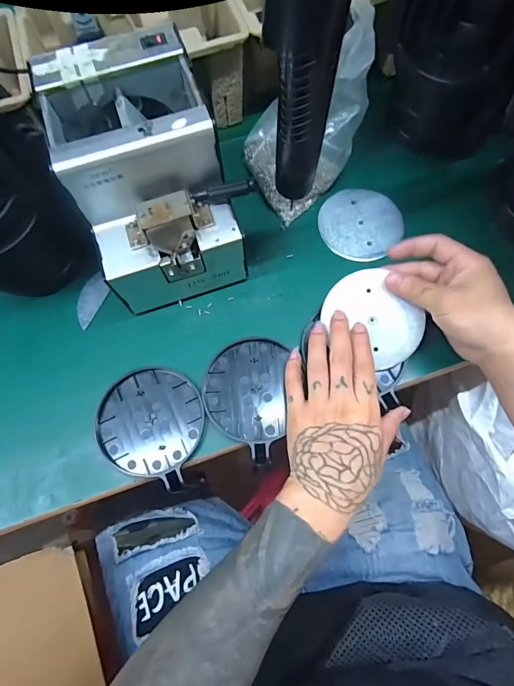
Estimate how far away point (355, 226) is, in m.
0.42
